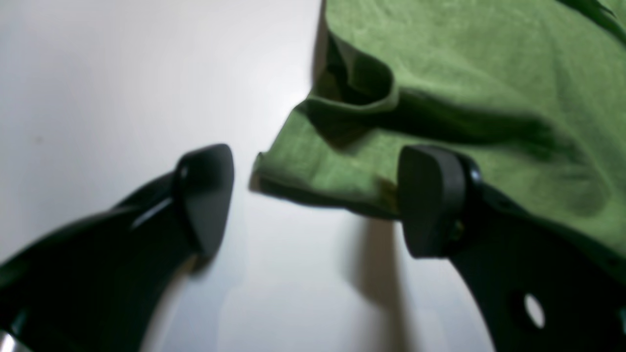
Q1. What depth would a depth sensor at the camera report for the spot at (401,324)? Tell me briefly.
A1. The range from the camera to the spot at (401,324) is 12.1 centimetres.

Q2. Need depth of the spot at (33,102) from the camera. Tell me briefly.
A2. The distance from the camera to the spot at (33,102) is 11.7 centimetres.

Q3. At what distance from the camera does the spot at (12,100) appear? Tell me briefly.
A3. In this image, the depth of the spot at (12,100) is roughly 11.5 centimetres.

